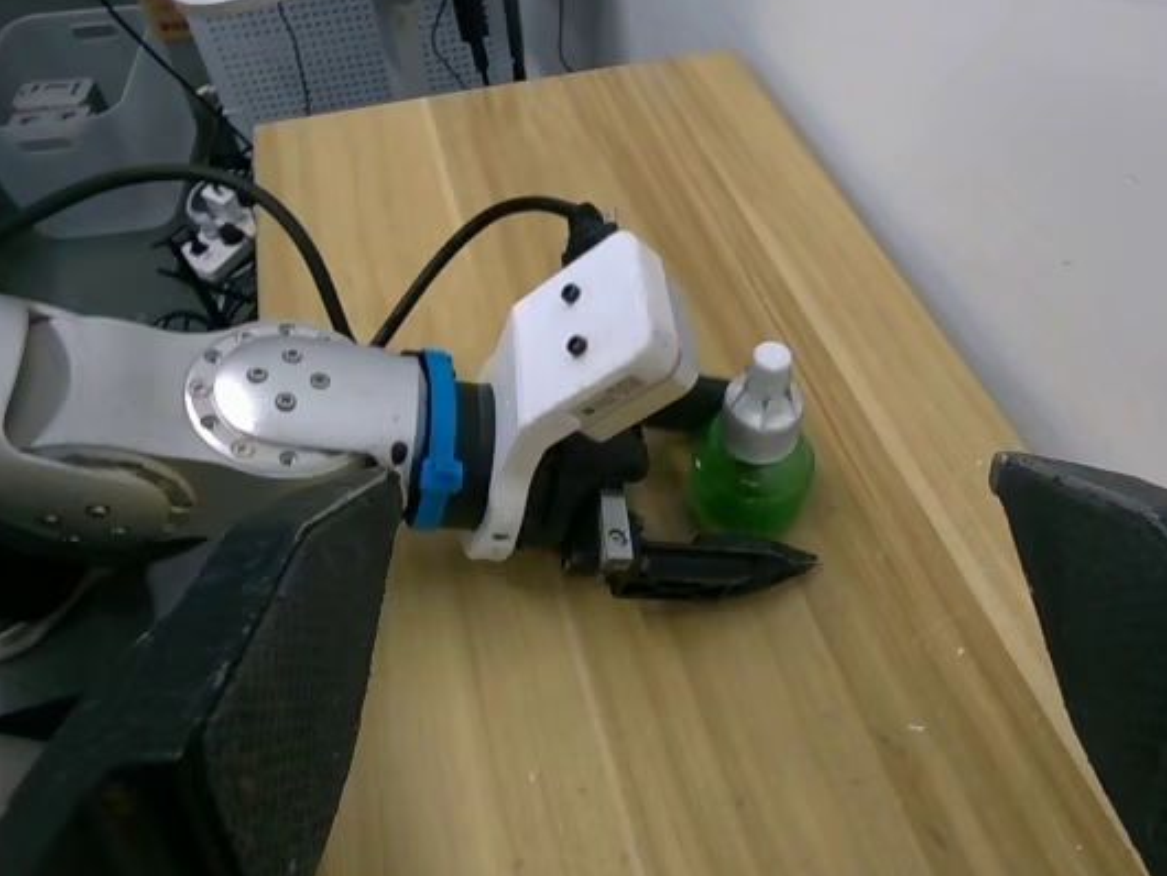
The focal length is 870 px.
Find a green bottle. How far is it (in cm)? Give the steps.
Location: (754, 461)
Endpoints: (711, 427), (811, 452)
Apparent size = √((811 - 711)² + (452 - 427)²) = 103 px
Physical size ≈ 3.8 cm
Distance from the camera = focal length × physical size / apparent size = 870 × 3.8 / 103 = 32.1 cm
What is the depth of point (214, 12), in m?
0.675
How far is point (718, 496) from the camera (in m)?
0.317
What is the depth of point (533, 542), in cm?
28.8
